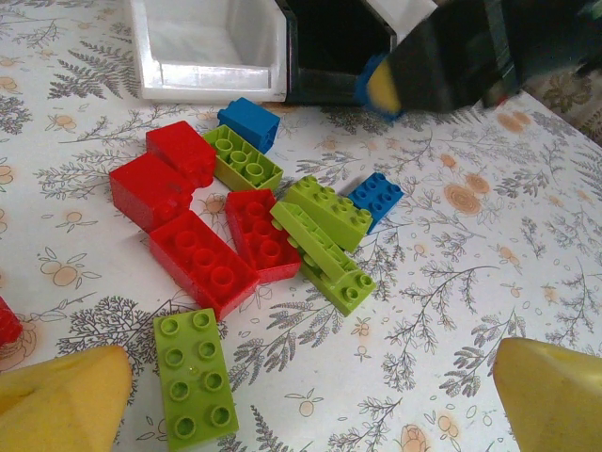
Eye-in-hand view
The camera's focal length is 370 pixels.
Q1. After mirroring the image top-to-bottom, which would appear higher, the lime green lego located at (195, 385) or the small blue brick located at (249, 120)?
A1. the lime green lego

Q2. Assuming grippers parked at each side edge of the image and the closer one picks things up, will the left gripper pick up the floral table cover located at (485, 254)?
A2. no

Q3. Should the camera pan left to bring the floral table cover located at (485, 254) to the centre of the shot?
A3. no

